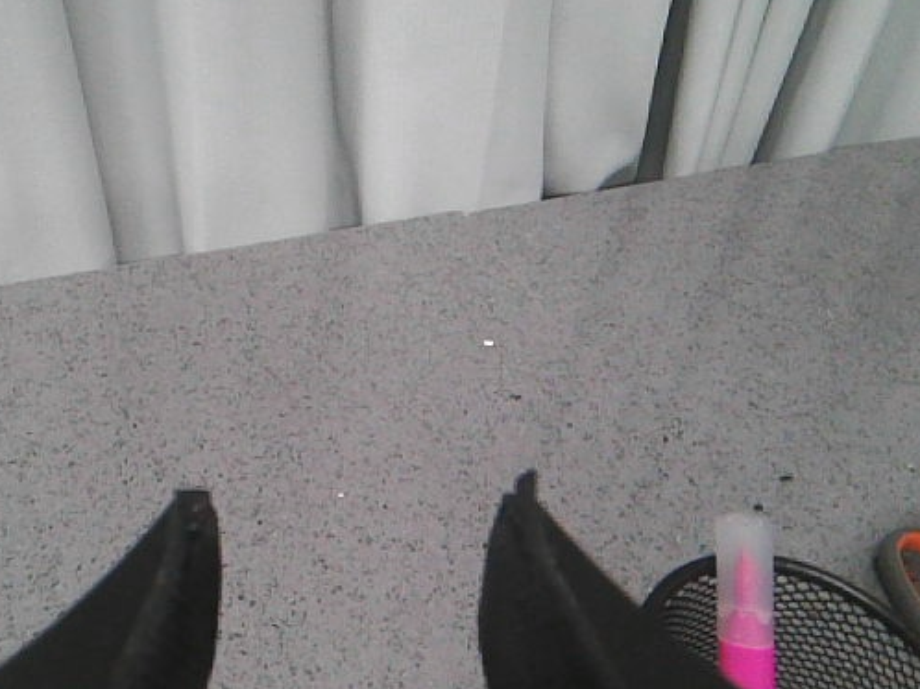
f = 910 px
Q: How far is the scissors near (909, 556) from the end effector fingertips?
A) 25.7 cm
B) 37.5 cm
A: B
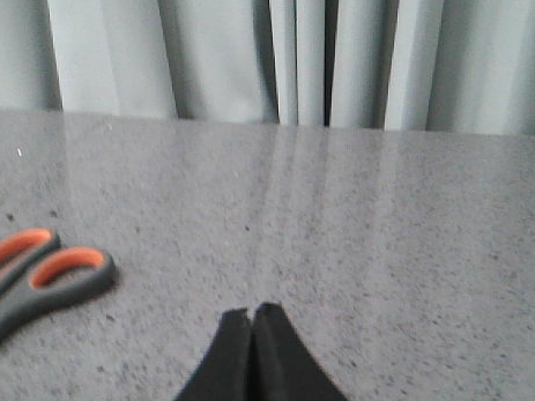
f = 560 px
Q: How far is the scissors near (5, 288) from the end effector fingertips?
A) 21.4 cm
B) 4.9 cm
C) 10.2 cm
A: A
